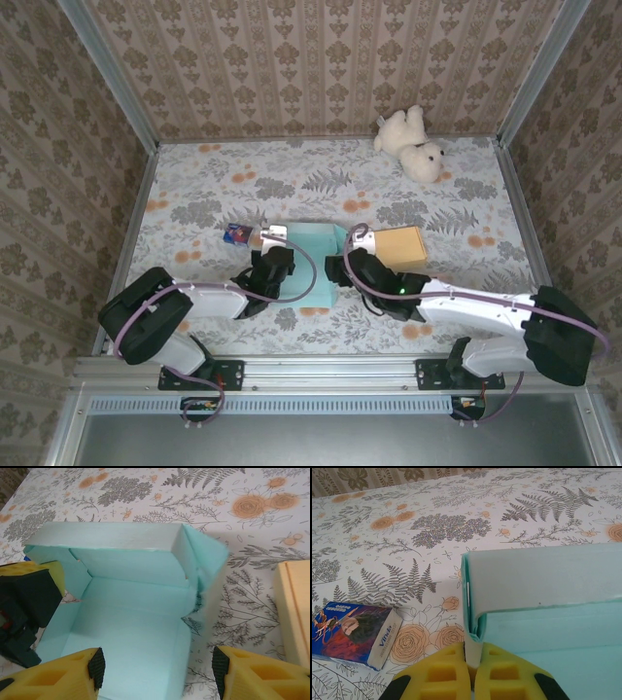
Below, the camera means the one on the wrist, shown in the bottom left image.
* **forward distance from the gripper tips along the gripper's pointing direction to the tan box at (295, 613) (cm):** 5.8
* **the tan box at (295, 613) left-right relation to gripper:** right
